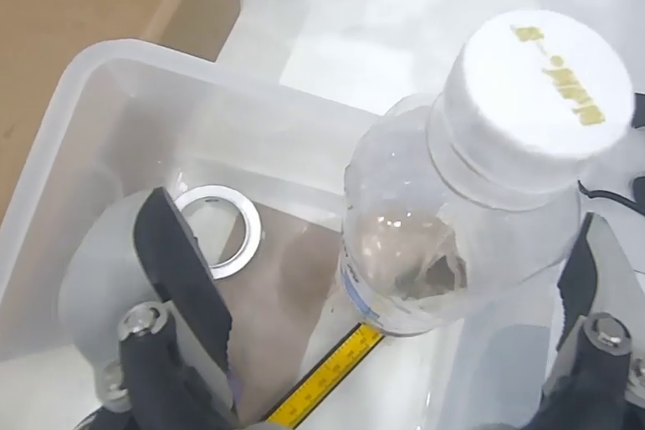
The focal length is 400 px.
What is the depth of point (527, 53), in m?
0.075
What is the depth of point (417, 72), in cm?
27.0
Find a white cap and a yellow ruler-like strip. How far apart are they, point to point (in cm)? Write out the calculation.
White cap: pixel (538, 94), depth ≈ 7.2 cm
Yellow ruler-like strip: pixel (307, 396), depth ≈ 20.6 cm
Offset across the image ≈ 14.0 cm
Depth offset = 20.6 - 7.2 = 13.4 cm
Distance = sqrt(offset across the image^2 + depth offset^2) = sqrt(14.0^2 + 13.4^2) = 19.4 cm
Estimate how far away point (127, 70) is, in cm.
13.9
